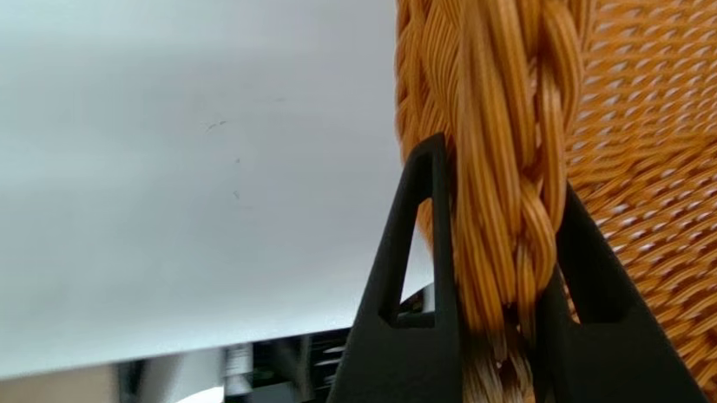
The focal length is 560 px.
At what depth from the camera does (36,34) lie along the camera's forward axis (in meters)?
0.224

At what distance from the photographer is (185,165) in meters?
0.259

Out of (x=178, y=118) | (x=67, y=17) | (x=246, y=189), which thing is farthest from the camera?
(x=246, y=189)

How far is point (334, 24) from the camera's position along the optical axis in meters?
0.259

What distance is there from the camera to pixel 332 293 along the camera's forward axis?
1.010ft

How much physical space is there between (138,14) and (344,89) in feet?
0.298

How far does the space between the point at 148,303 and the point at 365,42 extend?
0.516ft

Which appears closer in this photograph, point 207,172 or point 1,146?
point 1,146

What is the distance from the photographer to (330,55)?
0.263 metres

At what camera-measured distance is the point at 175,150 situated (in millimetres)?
255

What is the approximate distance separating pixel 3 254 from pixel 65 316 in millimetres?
37

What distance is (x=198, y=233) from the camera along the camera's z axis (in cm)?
27.2

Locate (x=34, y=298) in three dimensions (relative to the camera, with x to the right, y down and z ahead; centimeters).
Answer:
(-13.4, 4.0, 25.8)

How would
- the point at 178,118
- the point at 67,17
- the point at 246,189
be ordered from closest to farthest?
the point at 67,17, the point at 178,118, the point at 246,189

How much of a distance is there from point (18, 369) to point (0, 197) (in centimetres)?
7.9

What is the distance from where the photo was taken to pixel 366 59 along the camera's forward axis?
0.884ft

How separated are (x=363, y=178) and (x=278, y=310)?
8.1cm

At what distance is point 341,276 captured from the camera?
306 mm

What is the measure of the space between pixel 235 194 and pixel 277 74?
0.059 meters

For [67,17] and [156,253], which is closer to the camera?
[67,17]

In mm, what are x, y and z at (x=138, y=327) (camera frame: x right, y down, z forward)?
(-99, 58, 277)

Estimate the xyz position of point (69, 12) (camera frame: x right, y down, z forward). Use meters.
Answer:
(-0.107, -0.072, 0.225)
